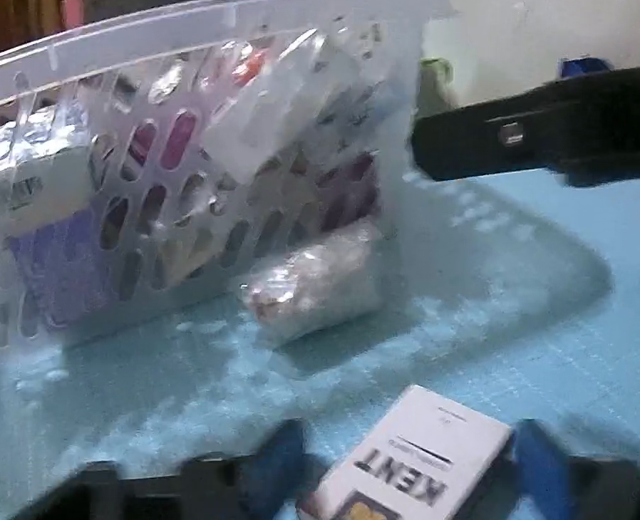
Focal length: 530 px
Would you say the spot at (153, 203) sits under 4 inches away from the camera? no
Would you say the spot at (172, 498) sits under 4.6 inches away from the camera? yes
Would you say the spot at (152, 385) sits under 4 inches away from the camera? no
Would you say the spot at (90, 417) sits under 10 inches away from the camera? yes
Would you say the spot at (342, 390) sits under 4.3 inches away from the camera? no
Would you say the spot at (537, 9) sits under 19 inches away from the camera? no
